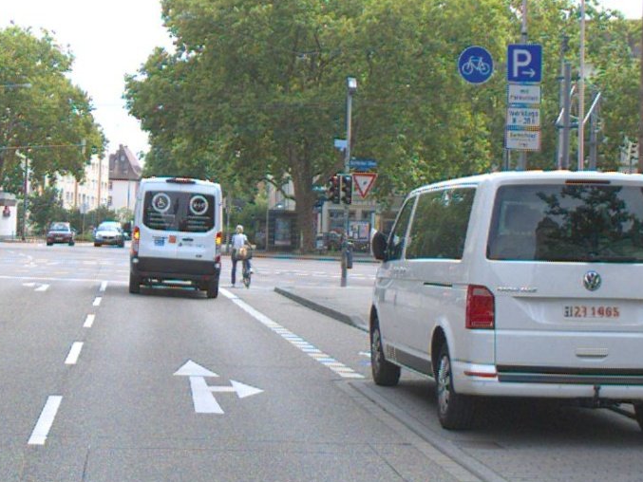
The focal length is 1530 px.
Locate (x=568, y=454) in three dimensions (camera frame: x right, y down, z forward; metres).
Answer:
(1.71, 1.41, 10.94)

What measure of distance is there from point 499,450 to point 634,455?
930 mm

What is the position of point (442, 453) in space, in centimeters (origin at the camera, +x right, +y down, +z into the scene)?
(84, 142, 1096)

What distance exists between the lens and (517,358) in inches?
455

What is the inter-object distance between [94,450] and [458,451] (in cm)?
256

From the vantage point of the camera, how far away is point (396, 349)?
14.9 meters

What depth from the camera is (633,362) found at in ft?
37.9

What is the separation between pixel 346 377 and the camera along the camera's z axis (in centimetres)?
1633

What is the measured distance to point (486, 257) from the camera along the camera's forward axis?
456 inches

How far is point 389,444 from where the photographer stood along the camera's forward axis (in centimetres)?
1121

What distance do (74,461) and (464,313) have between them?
11.0 feet

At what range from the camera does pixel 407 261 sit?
1436cm

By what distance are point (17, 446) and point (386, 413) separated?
3.77 m

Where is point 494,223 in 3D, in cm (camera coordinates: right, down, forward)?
(128, -12, 1166)

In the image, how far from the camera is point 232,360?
18.1 metres

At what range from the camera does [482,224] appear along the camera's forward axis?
11.7 m
